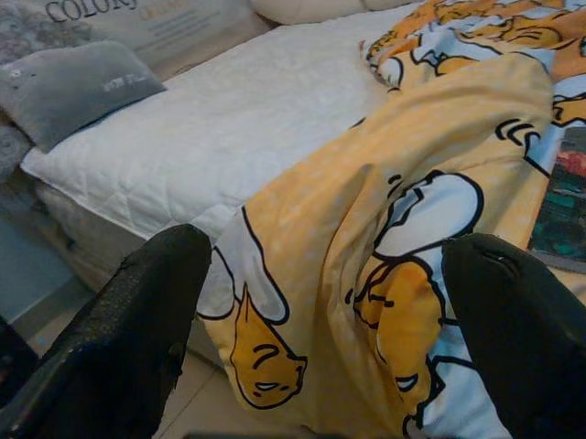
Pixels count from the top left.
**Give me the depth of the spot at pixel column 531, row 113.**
39.8 centimetres

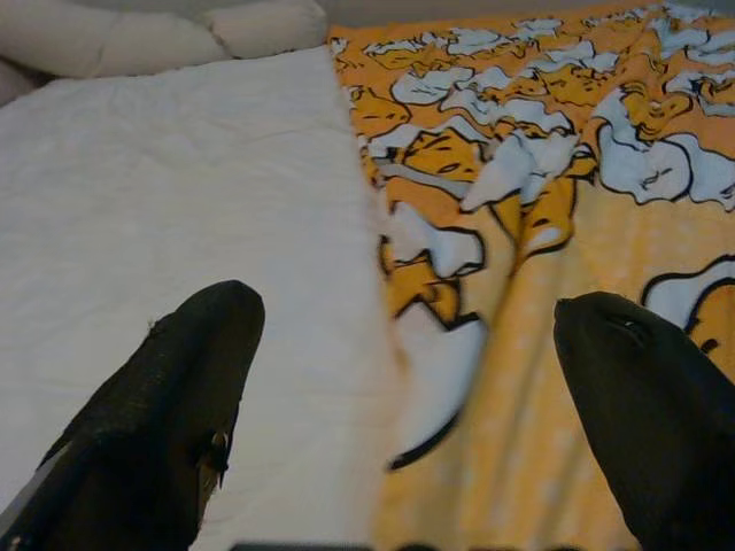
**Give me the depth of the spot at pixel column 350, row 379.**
32.1 centimetres

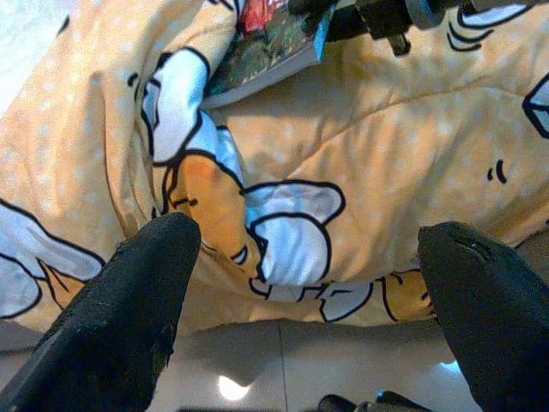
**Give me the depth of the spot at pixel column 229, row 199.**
31.2 centimetres

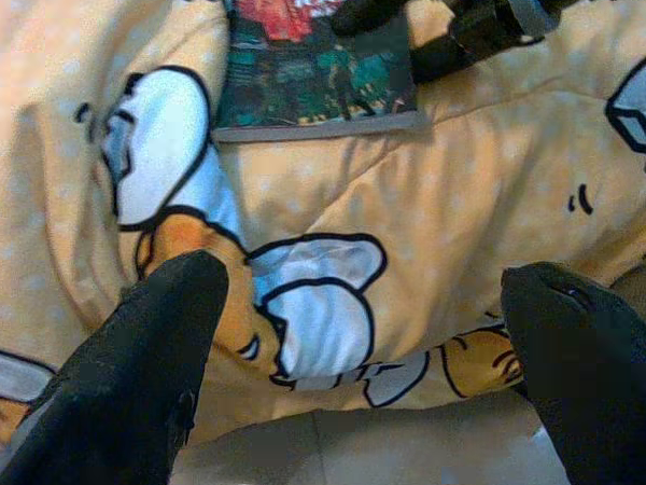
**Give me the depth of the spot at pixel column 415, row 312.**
33.1 centimetres

